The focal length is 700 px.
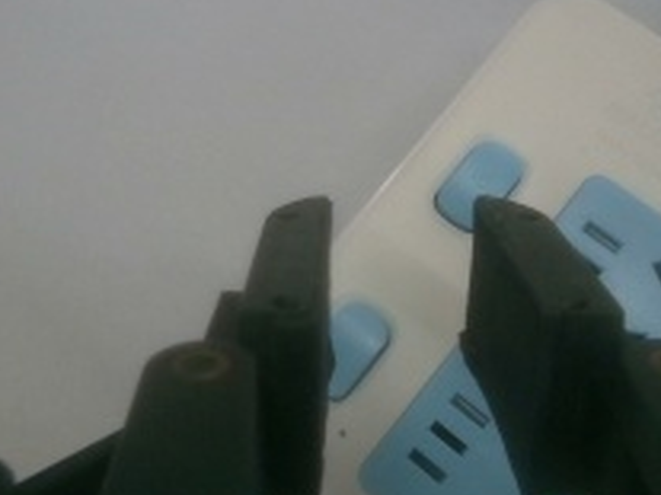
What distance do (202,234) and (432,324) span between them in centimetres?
6.8

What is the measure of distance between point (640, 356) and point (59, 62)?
0.172 metres

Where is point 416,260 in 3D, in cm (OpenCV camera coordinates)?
(1.7, 0.2, 14.0)

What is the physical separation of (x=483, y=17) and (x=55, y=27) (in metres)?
0.119

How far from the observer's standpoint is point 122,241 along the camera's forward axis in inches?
7.01

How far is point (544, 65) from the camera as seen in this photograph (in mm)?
146

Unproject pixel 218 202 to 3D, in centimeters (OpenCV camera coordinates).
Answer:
(-2.9, -1.2, 17.8)

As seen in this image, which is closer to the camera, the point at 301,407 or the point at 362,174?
the point at 301,407

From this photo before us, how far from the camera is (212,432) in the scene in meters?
0.062

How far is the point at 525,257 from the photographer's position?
0.084m

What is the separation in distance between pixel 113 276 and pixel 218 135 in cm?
4.5

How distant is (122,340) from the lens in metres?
0.173

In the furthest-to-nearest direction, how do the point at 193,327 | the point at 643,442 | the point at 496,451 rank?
the point at 193,327 > the point at 496,451 > the point at 643,442

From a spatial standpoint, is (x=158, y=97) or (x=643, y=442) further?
(x=158, y=97)

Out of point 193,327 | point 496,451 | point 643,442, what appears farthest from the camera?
point 193,327

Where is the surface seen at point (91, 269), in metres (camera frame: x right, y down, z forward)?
(-0.061, 0.005, 0.178)

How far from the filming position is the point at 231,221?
0.177 m

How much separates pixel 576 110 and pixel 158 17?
11.6 centimetres

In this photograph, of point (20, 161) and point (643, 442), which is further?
point (20, 161)

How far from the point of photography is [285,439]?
0.249 feet

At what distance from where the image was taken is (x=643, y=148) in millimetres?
140

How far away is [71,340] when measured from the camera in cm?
17.4
